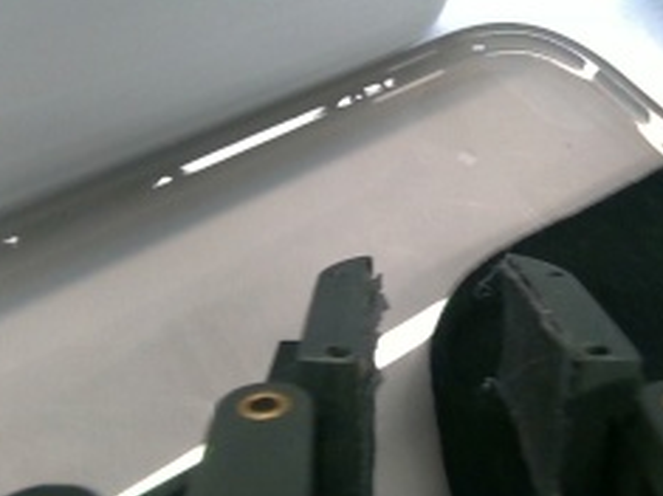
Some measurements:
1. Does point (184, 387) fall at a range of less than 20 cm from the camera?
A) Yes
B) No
A
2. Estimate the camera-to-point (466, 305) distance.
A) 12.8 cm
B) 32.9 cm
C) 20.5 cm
A
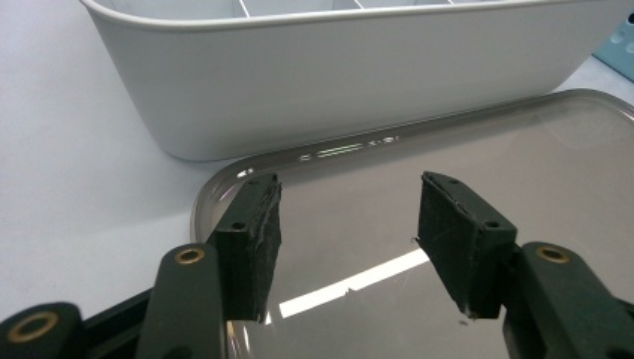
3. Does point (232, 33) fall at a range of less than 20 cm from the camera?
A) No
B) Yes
B
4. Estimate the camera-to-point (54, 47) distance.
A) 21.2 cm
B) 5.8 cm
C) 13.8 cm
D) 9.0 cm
A
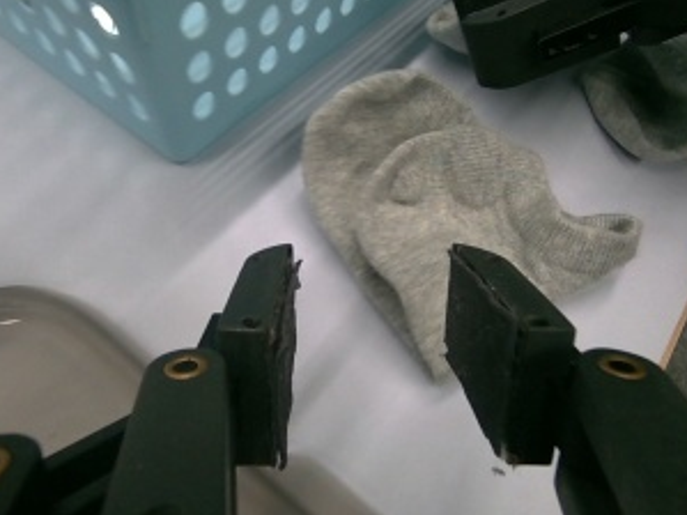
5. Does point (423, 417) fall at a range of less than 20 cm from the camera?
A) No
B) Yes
B
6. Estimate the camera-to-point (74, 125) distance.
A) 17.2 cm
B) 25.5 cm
A
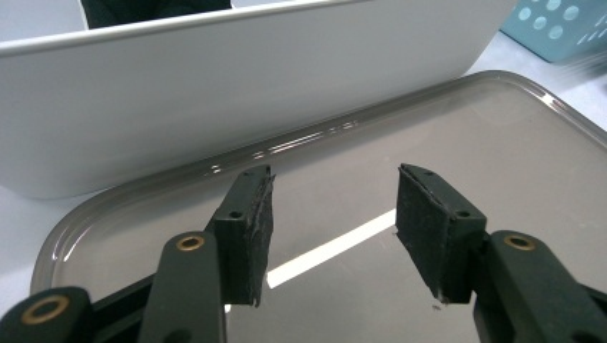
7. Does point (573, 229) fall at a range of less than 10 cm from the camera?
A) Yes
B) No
B
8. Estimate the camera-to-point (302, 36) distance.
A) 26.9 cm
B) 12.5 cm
B
